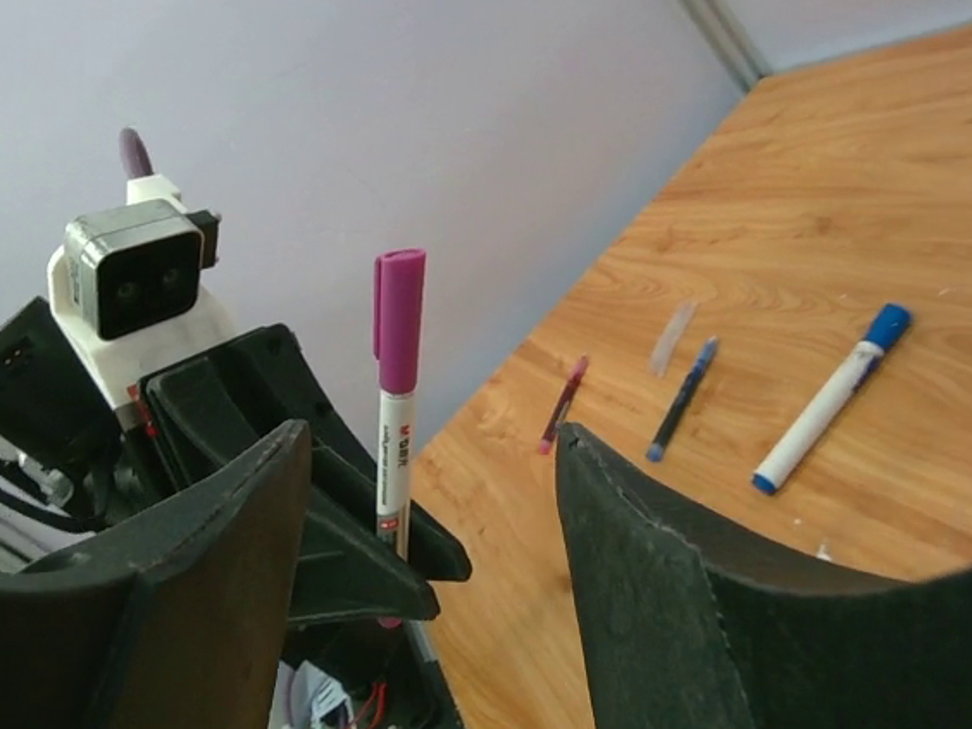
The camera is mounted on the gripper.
Estimate the camera's range to the red pen @ 583,364. Give it in meters. Just the number.
Answer: 0.658
What's the camera's distance to the purple cap @ 398,269? Give it in meters. Just the number.
Answer: 0.167
Ignore everything else; how wide is the purple cap @ 398,269? Give it in meters. Just the number.
Answer: 0.012
